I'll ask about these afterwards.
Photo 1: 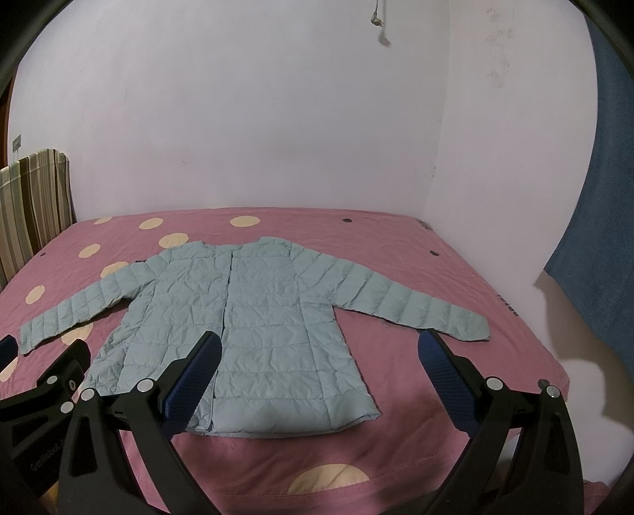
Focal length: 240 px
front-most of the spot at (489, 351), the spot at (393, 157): the spot at (489, 351)
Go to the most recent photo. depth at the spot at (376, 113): 821 millimeters
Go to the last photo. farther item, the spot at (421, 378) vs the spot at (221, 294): the spot at (221, 294)
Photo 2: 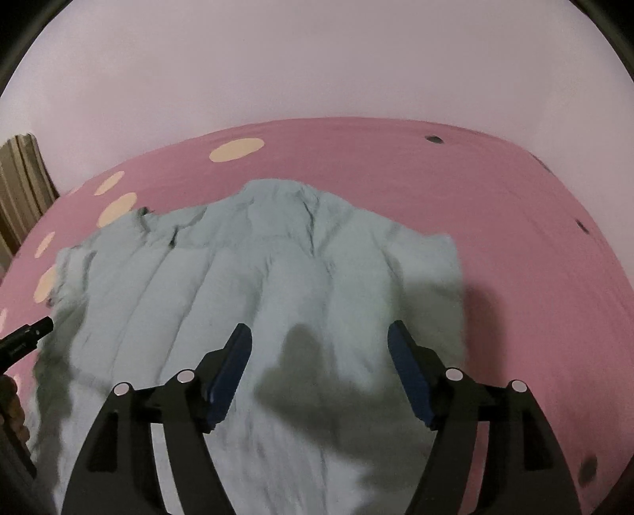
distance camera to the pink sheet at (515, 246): 220 millimeters
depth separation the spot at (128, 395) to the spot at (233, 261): 148 millimeters
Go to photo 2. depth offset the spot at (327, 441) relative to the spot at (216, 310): -61 millimeters
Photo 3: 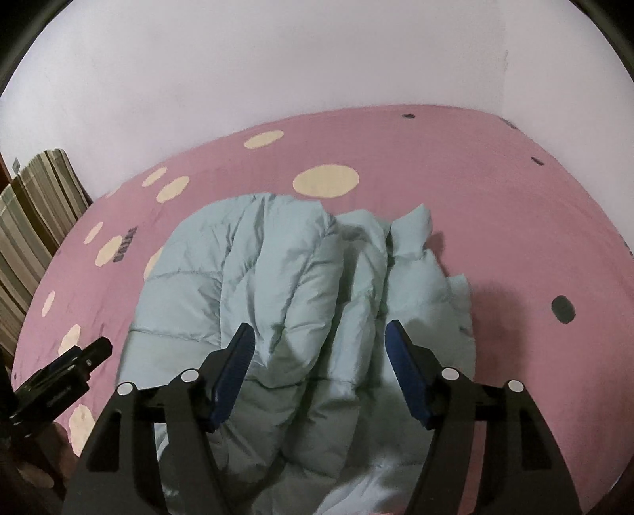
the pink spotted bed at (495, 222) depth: 264 millimeters
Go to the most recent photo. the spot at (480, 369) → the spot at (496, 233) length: 179 millimeters
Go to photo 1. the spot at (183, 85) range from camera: 664 millimeters
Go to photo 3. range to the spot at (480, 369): 169 millimeters
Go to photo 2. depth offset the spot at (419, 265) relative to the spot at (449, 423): 138 millimeters
